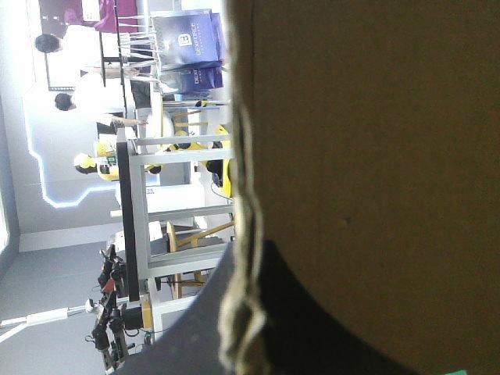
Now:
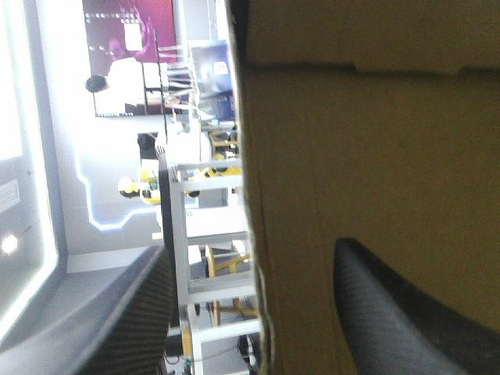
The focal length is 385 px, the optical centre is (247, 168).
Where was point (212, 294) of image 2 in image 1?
[173, 268]
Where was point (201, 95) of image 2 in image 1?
[163, 67]
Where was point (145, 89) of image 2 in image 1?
[103, 58]
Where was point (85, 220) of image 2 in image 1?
[38, 197]
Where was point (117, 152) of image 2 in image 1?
[72, 127]
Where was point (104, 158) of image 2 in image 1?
[58, 133]
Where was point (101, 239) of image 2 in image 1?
[56, 217]
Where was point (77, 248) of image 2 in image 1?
[30, 226]
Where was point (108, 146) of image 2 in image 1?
[63, 120]
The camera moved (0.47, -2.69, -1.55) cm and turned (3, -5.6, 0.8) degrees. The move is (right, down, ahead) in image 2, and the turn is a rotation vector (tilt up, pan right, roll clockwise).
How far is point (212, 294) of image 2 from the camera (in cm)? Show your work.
Match in image 1: (173, 268)
Lens distortion: small
Without the rotation = (173, 268) rotated by (-3, 5.6, -0.8) degrees = (212, 289)
Parallax in y = 289 - 294 = -5 px, too small to triangulate
Depth by eye ~ 210.9 cm
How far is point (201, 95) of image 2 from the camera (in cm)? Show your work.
Match in image 1: (163, 67)
Lens distortion: small
Without the rotation = (163, 67) rotated by (-3, 5.6, -0.8) degrees = (201, 91)
Parallax in y = 91 - 95 = -4 px, too small to triangulate
Depth by eye ~ 217.0 cm
